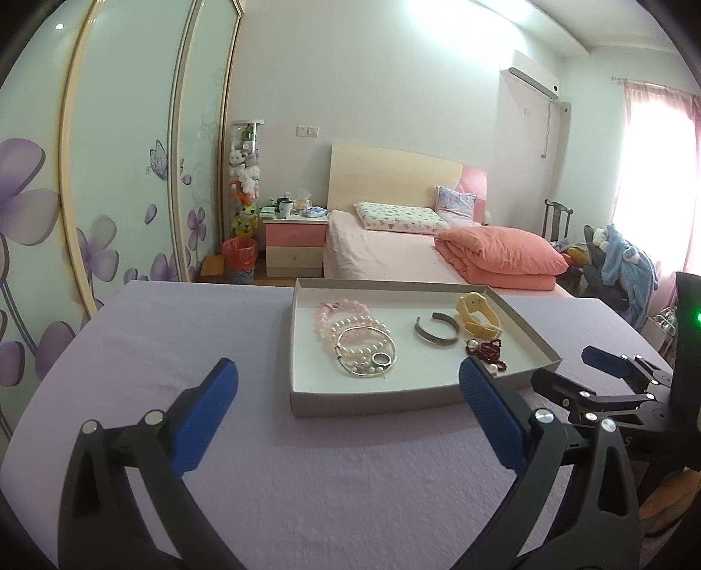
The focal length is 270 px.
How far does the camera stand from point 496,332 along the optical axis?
334mm

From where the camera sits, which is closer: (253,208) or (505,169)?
(253,208)

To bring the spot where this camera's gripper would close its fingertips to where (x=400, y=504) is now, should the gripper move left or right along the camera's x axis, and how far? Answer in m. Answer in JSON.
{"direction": "right", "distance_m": 0.039}

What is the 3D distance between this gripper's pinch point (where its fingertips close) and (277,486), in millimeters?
128

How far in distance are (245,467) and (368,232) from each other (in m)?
1.685

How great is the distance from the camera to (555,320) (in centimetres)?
41.6

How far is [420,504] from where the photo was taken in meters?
0.149

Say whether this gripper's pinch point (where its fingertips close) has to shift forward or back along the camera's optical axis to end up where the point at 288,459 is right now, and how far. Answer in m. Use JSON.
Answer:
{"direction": "forward", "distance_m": 0.047}

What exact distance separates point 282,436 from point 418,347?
0.196 meters

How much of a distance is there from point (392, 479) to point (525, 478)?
16.7 centimetres

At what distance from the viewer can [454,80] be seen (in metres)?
1.791

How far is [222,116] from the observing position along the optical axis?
5.314 feet

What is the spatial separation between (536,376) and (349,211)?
83.76 inches

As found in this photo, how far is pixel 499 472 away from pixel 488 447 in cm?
3.1

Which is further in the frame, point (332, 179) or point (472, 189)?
point (472, 189)

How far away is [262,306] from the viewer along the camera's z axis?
36.8 cm

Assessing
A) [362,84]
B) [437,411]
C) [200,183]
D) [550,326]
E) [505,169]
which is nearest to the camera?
[437,411]

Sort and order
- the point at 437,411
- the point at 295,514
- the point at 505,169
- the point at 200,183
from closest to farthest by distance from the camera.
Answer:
1. the point at 295,514
2. the point at 437,411
3. the point at 200,183
4. the point at 505,169

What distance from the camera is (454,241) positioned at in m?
1.470

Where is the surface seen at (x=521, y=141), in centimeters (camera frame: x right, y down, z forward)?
(184.3, -154.8, 214.4)

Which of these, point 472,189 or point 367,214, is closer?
point 367,214

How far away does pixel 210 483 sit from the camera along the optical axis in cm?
14.2

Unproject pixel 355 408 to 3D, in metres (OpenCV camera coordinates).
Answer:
(0.006, 0.107, 0.219)

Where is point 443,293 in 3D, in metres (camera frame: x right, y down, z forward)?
(0.154, 0.012, 0.425)

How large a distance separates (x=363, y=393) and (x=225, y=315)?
0.740 feet

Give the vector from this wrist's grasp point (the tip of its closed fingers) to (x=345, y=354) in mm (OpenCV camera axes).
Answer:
(-4, 41, 162)

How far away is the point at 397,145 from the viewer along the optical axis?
203.7 centimetres
